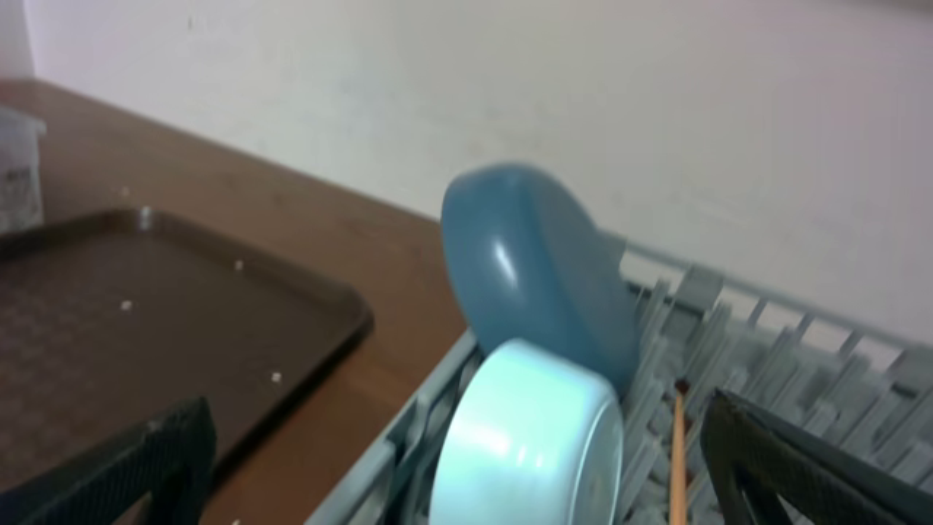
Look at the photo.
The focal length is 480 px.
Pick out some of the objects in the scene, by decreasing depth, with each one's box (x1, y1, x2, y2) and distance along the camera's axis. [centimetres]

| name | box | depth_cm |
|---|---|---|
| gray dish rack | [306, 233, 933, 525] | 41.5 |
| brown tray | [0, 209, 372, 491] | 35.3 |
| light blue bowl | [442, 165, 640, 397] | 27.1 |

